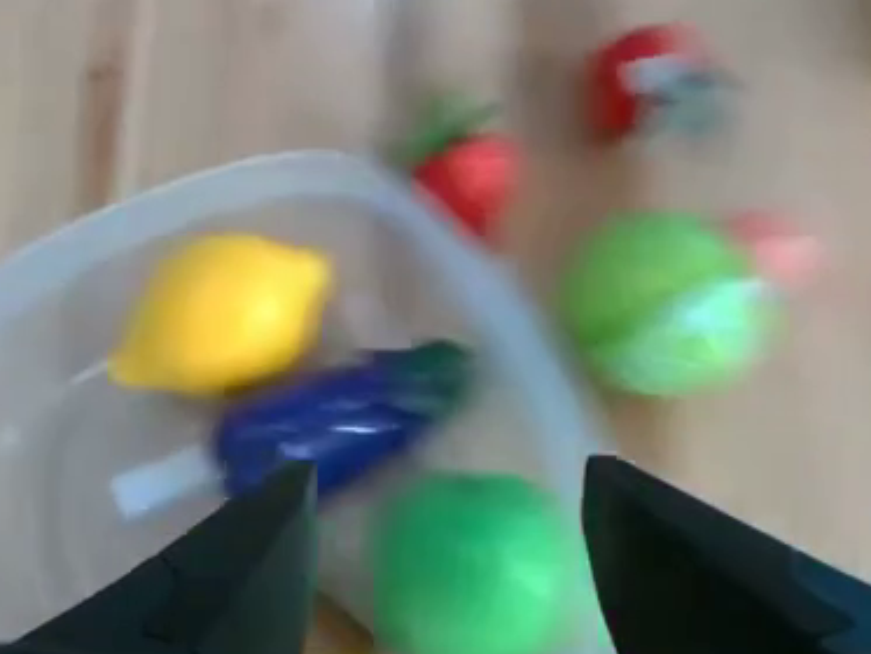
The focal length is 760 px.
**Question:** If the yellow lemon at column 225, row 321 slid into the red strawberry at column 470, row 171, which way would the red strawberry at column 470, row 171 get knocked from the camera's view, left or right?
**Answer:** Right

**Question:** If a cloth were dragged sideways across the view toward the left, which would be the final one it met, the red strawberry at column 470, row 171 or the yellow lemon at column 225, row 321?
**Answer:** The yellow lemon

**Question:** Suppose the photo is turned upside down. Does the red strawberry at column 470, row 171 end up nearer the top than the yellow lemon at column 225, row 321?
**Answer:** No

